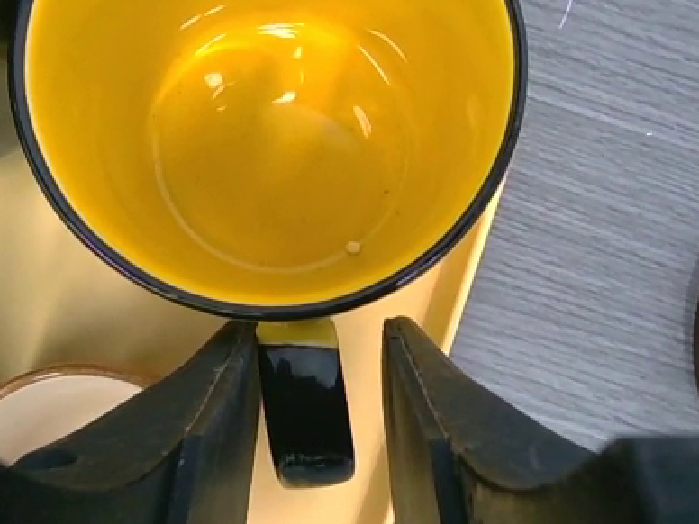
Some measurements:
whats closer to the camera the spot at pixel (251, 247) or the spot at pixel (617, 65) -> Pretty sure it's the spot at pixel (251, 247).
whats closer to the camera the spot at pixel (526, 161) or the spot at pixel (283, 139) -> Pretty sure it's the spot at pixel (283, 139).
whats closer to the camera the spot at pixel (415, 40) or the spot at pixel (480, 456) -> Pretty sure it's the spot at pixel (480, 456).
How far away from the viewer does the spot at pixel (281, 89) sit? Answer in cm. -> Maybe 15.7 centimeters.
